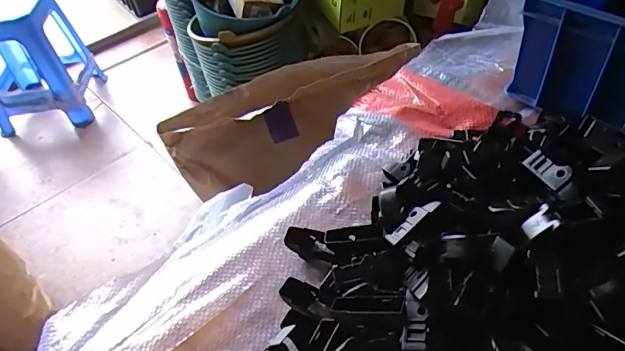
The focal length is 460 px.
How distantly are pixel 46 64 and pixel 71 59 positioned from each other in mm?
169

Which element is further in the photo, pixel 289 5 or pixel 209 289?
pixel 289 5

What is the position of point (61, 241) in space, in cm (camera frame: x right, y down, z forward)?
(-76.0, 20.1, 137.9)

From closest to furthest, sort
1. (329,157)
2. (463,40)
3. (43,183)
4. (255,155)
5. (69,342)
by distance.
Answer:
(69,342)
(329,157)
(463,40)
(255,155)
(43,183)

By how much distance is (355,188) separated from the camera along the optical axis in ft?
1.485

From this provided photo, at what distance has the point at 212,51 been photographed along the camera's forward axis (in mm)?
1152

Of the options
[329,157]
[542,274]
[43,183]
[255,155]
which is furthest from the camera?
[43,183]

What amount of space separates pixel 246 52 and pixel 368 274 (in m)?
0.945

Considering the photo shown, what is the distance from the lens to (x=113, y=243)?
1.385 meters

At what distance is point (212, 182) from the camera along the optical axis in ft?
2.958

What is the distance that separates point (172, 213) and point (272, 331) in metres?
1.216

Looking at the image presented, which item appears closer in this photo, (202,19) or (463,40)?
(463,40)

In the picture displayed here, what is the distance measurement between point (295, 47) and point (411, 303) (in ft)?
3.540

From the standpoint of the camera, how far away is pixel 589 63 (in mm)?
434

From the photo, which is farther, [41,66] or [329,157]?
[41,66]

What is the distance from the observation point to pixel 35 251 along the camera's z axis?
1351mm

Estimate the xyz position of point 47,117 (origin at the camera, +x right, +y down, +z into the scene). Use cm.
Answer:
(-104.7, -23.0, 179.5)

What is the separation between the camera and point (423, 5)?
4.529 feet

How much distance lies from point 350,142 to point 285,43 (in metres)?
0.809

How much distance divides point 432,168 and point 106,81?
6.668 feet

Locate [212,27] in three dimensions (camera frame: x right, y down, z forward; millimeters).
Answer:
(-263, -389, 1198)

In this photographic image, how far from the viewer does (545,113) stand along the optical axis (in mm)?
490

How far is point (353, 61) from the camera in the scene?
33.30 inches
